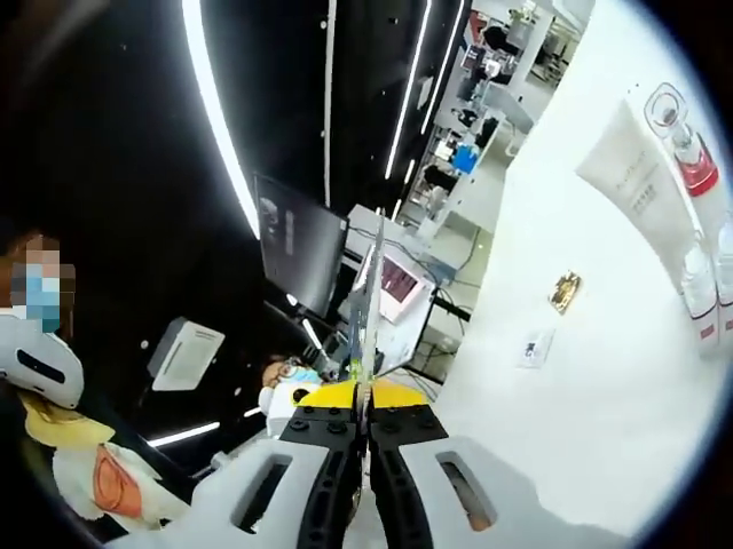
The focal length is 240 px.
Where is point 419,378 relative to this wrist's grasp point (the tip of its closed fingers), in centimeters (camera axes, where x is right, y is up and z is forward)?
(42.9, -73.9, 160.4)

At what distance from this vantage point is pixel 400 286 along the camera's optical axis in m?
0.820

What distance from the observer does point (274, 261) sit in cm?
98.8

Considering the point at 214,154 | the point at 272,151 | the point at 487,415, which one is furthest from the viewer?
the point at 272,151

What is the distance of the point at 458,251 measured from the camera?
3670 mm

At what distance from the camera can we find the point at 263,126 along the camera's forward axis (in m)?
2.044

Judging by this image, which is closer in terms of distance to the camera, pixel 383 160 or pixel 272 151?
pixel 272 151

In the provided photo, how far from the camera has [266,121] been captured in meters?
2.028

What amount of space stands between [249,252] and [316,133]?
1.830 m

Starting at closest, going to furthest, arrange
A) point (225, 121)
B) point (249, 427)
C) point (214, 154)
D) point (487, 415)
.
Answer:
point (487, 415) < point (225, 121) < point (214, 154) < point (249, 427)

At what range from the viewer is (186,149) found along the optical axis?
1.415m

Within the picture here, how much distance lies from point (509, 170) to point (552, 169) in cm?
51.8

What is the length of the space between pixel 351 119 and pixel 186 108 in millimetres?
2658

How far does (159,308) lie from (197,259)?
70.0 centimetres

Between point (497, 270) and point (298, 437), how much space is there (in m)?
0.695

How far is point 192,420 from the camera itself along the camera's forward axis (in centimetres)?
295.2

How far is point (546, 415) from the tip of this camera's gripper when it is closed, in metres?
0.256

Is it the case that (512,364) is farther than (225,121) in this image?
No

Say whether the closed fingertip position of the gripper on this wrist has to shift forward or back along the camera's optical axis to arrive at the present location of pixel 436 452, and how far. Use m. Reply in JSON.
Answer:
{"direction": "back", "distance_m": 0.072}

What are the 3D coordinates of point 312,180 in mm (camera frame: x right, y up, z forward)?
(-767, 1447, 3420)

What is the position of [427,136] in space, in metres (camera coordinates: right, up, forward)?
(1.515, 3.255, 4.868)

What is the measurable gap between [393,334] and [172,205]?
6.868 ft

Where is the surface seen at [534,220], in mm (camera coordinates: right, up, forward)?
(442, 144, 502)

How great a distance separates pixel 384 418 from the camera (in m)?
0.077

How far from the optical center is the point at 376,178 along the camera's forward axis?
5111 mm

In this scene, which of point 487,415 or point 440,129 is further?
point 440,129

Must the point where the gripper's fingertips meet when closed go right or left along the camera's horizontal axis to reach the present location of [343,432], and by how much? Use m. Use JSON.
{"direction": "left", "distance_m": 0.018}
